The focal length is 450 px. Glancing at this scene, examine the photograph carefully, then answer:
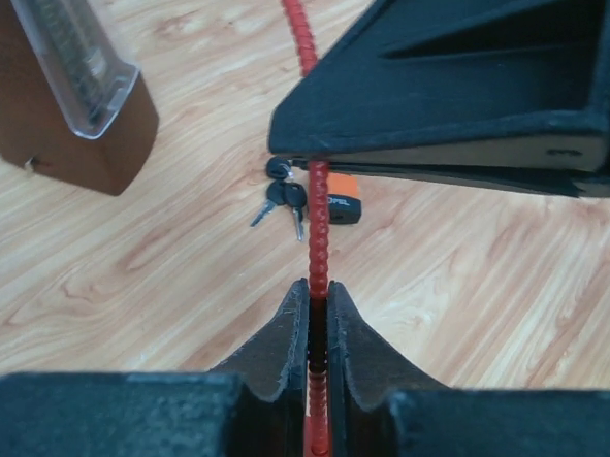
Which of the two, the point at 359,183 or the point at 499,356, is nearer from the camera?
the point at 499,356

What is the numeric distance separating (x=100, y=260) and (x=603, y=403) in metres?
0.364

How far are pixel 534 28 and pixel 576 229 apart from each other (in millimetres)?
439

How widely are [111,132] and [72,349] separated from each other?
15.8 centimetres

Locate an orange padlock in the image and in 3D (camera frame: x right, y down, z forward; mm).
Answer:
[345, 200], at (35, -24, 383)

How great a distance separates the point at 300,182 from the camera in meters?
0.412

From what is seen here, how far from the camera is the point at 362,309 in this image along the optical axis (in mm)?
367

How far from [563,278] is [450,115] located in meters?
0.399

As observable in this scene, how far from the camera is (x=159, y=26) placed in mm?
469

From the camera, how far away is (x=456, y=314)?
0.379 metres

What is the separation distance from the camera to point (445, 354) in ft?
1.184

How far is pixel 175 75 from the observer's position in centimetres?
44.4

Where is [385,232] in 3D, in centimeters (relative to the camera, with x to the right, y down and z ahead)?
(7.4, 0.4, 40.4)

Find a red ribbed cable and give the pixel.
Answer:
(319, 220)

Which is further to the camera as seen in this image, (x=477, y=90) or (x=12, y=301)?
(x=12, y=301)

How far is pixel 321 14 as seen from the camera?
522 millimetres

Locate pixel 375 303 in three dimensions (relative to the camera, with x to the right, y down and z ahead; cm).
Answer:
(5.9, 6.3, 37.0)

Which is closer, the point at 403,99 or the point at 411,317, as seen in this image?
the point at 403,99

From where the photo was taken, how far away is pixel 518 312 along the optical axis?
390mm
